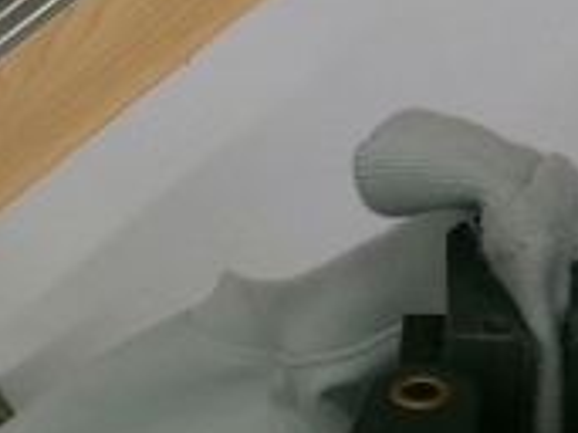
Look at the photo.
Between the spot at (251, 160) and the shirt at (522, 211), the greater distance from the camera belongs to the spot at (251, 160).
Between the wooden strip at (62, 82) and the spot at (62, 326), the greater distance from the camera belongs to the wooden strip at (62, 82).
Between the spot at (32, 116) and the spot at (576, 306), the greater distance from the camera belongs to the spot at (32, 116).
Between the spot at (572, 140) and the spot at (52, 255), the greater distance from the camera belongs to the spot at (52, 255).
The distance from the camera to the spot at (549, 79) is 14.1 inches.
